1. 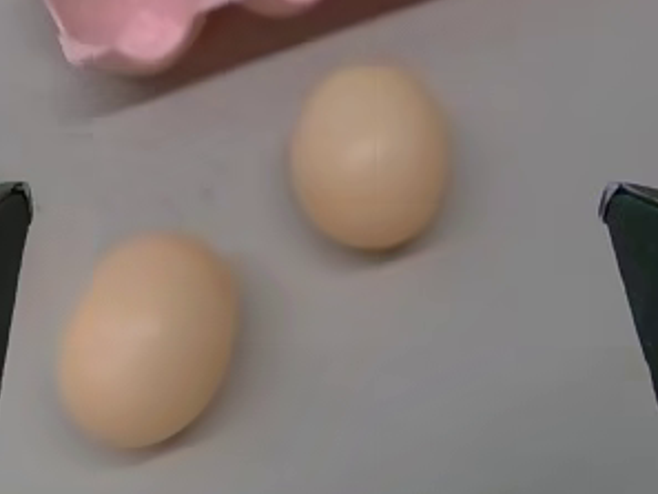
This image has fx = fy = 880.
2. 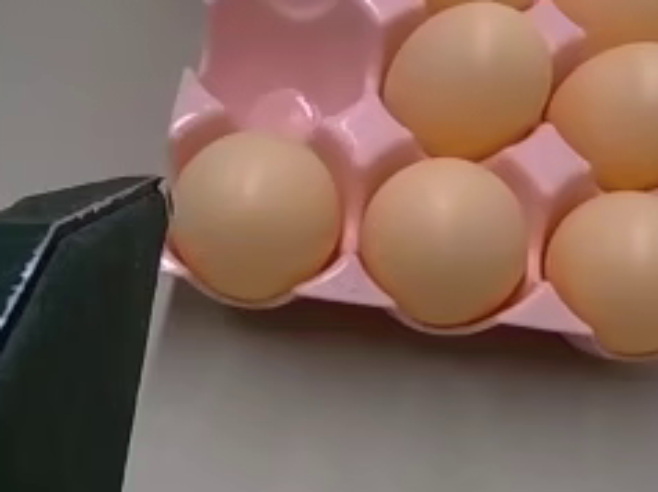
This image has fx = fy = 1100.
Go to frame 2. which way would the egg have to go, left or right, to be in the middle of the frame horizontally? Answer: left
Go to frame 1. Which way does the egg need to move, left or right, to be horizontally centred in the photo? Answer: right
